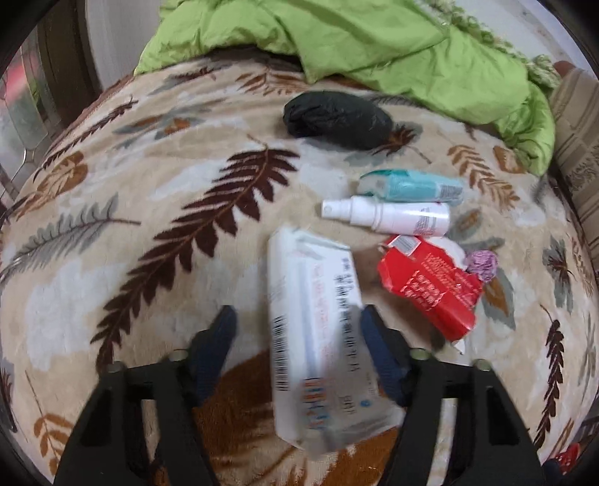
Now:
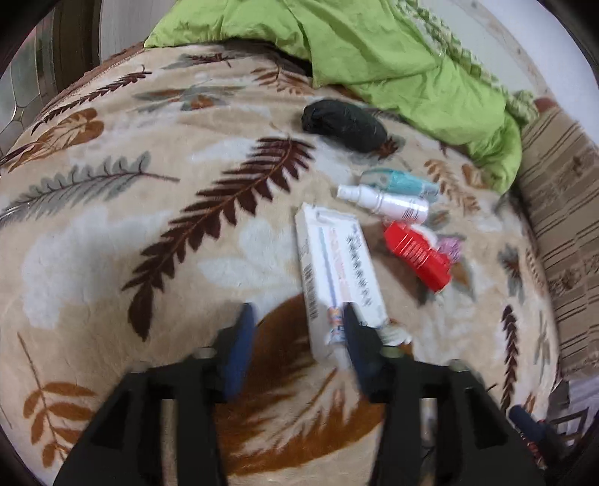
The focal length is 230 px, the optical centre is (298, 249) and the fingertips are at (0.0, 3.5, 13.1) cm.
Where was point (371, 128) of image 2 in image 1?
[367, 119]
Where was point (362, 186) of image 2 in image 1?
[355, 198]
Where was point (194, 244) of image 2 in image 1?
[148, 297]
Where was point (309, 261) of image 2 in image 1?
[280, 311]
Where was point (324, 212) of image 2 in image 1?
[304, 239]
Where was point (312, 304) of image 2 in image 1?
[281, 371]
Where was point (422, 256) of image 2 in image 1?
[435, 293]
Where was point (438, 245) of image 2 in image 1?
[466, 264]
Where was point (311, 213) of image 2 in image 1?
[288, 242]
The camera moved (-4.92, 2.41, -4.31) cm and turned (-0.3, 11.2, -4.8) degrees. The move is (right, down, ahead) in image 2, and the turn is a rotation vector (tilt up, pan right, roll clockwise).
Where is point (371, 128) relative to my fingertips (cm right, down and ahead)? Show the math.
Same point in image 1: (367, 119)
Lens distortion: noticeable, but triangulation still works here
Without the rotation = (367, 119) rotated by (0.3, -11.2, 4.8) degrees = (330, 127)
Disparity in x = 330 − 371 = -41 px
Pixels from centre = 330 − 298 = 32 px
Depth = (focal length × move right − pixels from centre × move ahead) / disparity = (230 × (-4.92) − 32 × (-4.31)) / (-41) = (-1131.6 − (-137.92)) / (-41) = -993.68 / (-41) = 24.2 cm
Right of the camera ≈ 8.8 cm
Down from the camera ≈ -14.8 cm
Offset = (right, down, depth) − fingertips = (8.8, -14.8, 24.2) − (0.0, 3.5, 13.1) = (8.8, -18.3, 11.1) cm
If I closed now, would that point be between the fingertips? no
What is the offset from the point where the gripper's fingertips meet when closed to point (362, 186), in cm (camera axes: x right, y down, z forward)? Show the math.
Same point in image 1: (355, 198)
Lens distortion: small
Without the rotation = (355, 198) rotated by (0.3, -11.2, 4.8) degrees = (313, 201)
Disparity in x = 313 − 362 = -49 px
Pixels from centre = 313 − 298 = 15 px
Depth = (focal length × move right − pixels from centre × move ahead) / disparity = (230 × (-4.92) − 15 × (-4.31)) / (-49) = (-1131.6 − (-64.65)) / (-49) = -1066.95 / (-49) = 21.8 cm
Right of the camera ≈ 6.4 cm
Down from the camera ≈ -6.3 cm
Offset = (right, down, depth) − fingertips = (6.4, -6.3, 21.8) − (0.0, 3.5, 13.1) = (6.4, -9.8, 8.7) cm
If I closed now, would that point be between the fingertips? no
